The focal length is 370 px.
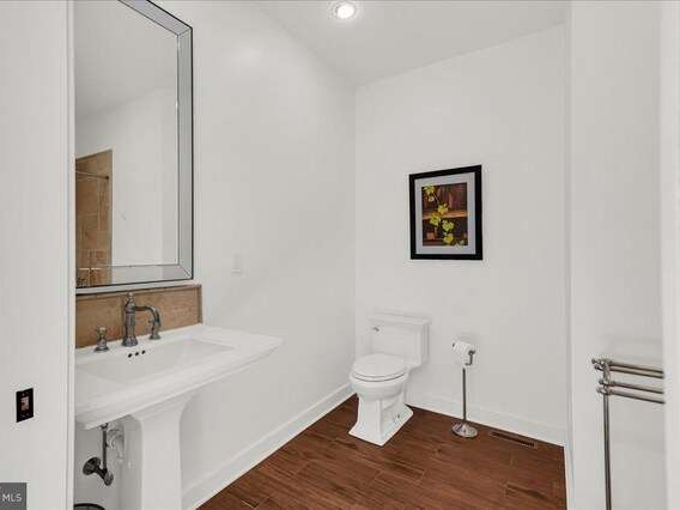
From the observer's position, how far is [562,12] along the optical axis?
7.23 ft

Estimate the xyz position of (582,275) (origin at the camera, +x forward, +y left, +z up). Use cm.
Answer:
(154, -98, -8)

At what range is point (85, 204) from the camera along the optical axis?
139 cm

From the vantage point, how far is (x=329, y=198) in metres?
2.80

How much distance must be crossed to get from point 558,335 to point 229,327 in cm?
202

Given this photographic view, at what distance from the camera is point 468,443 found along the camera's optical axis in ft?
7.73

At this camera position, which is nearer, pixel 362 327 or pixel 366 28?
pixel 366 28

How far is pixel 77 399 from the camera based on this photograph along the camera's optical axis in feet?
3.01

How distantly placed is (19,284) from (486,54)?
2.86 meters

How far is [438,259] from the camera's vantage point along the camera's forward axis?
2749mm

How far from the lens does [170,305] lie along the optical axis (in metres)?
1.62

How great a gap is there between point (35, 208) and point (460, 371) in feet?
8.63

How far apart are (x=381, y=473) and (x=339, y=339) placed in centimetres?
107

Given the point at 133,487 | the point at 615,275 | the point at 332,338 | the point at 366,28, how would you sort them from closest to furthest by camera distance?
1. the point at 133,487
2. the point at 615,275
3. the point at 366,28
4. the point at 332,338

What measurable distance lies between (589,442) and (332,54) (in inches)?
105

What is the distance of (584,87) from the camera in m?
1.51

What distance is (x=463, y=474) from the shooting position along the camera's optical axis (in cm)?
203

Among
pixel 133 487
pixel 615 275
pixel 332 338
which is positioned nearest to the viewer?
pixel 133 487

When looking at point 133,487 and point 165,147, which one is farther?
point 165,147

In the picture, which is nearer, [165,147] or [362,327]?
[165,147]

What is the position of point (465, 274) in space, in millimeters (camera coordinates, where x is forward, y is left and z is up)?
(2681, -889, -141)

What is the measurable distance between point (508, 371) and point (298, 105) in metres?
2.28

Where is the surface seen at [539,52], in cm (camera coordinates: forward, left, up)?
(241, -127, 129)
